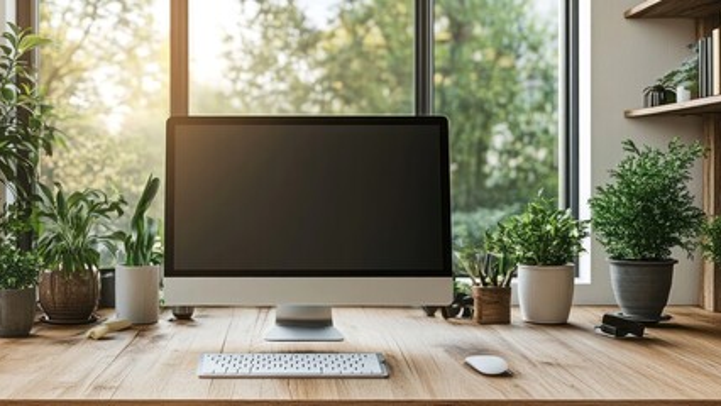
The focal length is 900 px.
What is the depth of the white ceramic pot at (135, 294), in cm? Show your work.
Edge pixels: (137, 265), (137, 324)
Real size ~ 14.7 cm
Size in the image = 324 - 265 = 59 px
Distance = focal length * real size / size in the image = 900 * 14.7 / 59 = 224.2 cm
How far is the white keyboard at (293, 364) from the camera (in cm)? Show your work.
Edge pixels: (197, 365), (387, 365)
Real size ~ 36.1 cm
Size in the image = 387 - 197 = 190 px
Distance = focal length * real size / size in the image = 900 * 36.1 / 190 = 171.0 cm
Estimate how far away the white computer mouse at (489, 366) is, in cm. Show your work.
Edge pixels: (465, 363), (508, 365)
Real size ~ 8.1 cm
Size in the image = sqrt((508 - 465)**2 + (365 - 363)**2) = 43 px
Distance = focal length * real size / size in the image = 900 * 8.1 / 43 = 169.5 cm
